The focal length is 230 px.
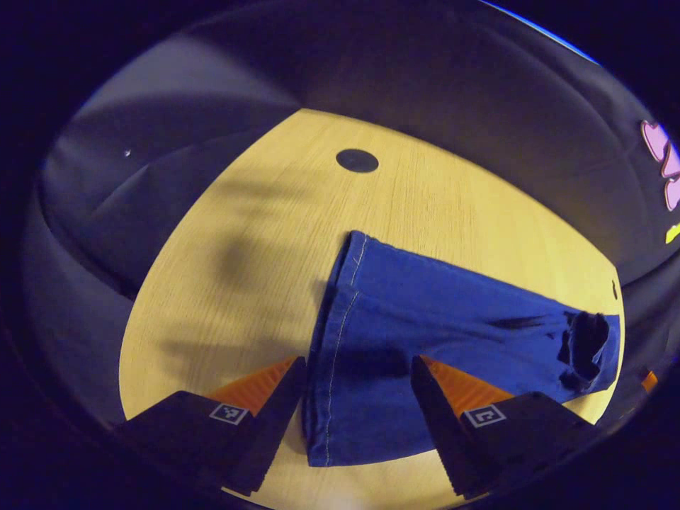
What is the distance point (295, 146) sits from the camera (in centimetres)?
24.7

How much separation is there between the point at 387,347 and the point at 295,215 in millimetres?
148

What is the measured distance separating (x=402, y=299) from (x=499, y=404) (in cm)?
12.2

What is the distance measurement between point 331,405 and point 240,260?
14.5 centimetres

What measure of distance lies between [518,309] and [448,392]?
0.552 ft

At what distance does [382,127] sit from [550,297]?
14.98 inches

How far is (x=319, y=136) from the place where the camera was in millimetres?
264

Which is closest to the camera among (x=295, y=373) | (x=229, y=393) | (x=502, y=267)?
(x=229, y=393)

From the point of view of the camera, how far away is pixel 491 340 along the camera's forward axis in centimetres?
16.2

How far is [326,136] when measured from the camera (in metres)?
0.265

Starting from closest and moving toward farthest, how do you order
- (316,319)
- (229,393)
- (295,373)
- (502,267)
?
(229,393)
(295,373)
(316,319)
(502,267)

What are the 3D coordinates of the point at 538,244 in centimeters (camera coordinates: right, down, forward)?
(29.9, -2.0, 24.6)

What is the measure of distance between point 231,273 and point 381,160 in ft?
0.727

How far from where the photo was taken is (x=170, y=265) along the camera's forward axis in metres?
0.161

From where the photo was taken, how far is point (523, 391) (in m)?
0.133

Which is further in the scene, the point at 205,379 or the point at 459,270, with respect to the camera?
the point at 459,270

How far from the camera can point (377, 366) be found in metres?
0.146

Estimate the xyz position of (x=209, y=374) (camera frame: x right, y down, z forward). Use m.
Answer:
(-0.102, 0.100, 0.127)

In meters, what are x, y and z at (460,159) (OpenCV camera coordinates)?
(0.187, -0.176, 0.295)

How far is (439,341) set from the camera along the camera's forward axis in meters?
0.160

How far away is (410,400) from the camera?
0.132 metres

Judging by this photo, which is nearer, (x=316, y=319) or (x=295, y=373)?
(x=295, y=373)

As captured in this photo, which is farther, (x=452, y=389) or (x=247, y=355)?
(x=247, y=355)
